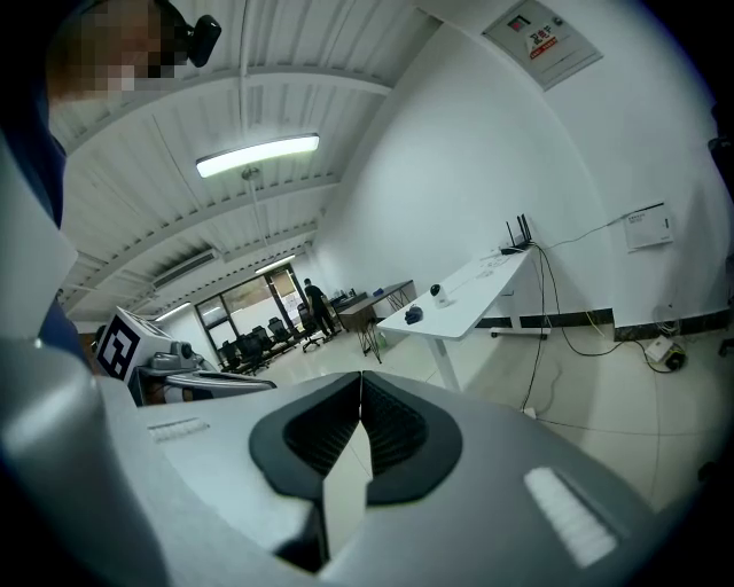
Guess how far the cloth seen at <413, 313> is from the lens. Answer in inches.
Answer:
approximately 30.7 in
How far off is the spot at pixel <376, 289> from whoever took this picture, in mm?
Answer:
approximately 3133 mm
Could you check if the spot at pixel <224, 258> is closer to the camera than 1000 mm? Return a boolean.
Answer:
false
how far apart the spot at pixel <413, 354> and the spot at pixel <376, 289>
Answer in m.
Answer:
approximately 1.527 m
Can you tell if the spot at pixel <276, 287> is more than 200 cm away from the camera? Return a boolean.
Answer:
true
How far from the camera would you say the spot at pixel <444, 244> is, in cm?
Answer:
approximately 166.7 cm
